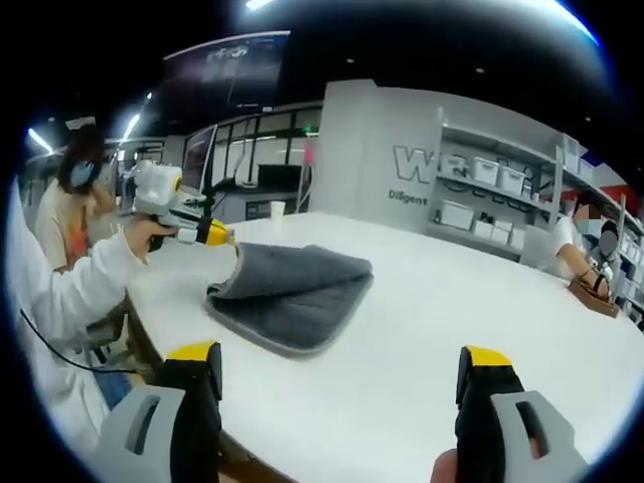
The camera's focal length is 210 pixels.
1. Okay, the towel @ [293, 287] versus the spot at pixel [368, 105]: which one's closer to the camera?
The towel @ [293, 287] is in front.
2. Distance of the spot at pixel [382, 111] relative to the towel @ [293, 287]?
Straight line: 302 centimetres.
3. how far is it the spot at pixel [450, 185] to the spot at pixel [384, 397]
280 centimetres or so.
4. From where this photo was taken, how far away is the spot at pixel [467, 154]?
About 214 centimetres from the camera.
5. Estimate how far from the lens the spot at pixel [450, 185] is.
It's about 237 centimetres away.
